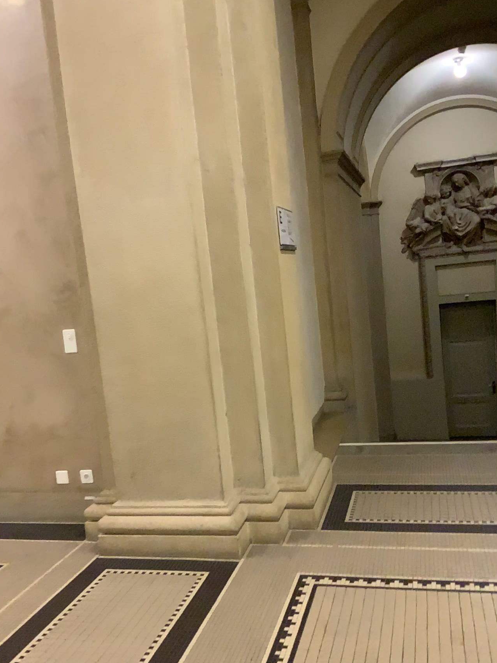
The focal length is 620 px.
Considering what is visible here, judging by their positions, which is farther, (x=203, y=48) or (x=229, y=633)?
(x=203, y=48)

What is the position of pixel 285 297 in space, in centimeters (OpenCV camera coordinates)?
(21, -20, 355)

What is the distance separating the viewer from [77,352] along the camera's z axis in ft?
12.7

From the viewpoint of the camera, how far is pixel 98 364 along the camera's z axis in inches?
142

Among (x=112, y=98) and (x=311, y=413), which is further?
(x=311, y=413)

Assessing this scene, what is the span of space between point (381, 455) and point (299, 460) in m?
1.22

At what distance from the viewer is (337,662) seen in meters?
2.27

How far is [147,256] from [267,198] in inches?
29.0

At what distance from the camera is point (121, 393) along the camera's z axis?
3398 mm

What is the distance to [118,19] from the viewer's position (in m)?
3.16

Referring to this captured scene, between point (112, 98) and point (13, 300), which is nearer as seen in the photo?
point (112, 98)

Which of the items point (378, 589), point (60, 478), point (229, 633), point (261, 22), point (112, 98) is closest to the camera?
point (229, 633)

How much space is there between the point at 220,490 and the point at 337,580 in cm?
82

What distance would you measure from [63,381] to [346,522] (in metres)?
1.93

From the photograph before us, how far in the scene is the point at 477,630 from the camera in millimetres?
2376

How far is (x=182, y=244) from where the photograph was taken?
3.20 m

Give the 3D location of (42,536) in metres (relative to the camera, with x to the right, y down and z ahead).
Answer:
(-1.25, 1.25, 3.78)

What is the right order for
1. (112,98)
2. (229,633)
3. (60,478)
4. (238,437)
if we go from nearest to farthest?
(229,633) → (112,98) → (238,437) → (60,478)

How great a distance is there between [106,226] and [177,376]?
2.87 ft

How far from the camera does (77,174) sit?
10.8ft

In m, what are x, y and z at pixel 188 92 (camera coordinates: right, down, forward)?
(-0.30, -1.21, 3.17)

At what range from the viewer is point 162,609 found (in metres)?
2.75

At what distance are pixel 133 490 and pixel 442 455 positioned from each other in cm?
236
